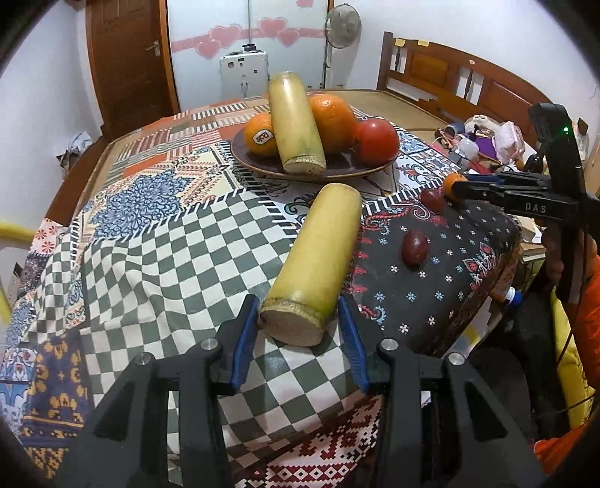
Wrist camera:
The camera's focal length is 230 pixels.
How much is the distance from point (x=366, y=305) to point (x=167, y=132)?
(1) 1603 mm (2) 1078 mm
2
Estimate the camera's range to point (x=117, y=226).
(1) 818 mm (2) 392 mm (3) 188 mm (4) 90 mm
3
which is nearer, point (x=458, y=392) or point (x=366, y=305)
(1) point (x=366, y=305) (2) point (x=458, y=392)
2
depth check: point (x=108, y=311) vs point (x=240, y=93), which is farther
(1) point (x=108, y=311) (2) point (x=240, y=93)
2
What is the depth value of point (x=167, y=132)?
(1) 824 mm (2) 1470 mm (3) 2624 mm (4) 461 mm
1
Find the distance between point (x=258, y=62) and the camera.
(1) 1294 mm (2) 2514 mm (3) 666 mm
1
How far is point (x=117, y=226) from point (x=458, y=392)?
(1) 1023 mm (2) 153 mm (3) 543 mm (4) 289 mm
4
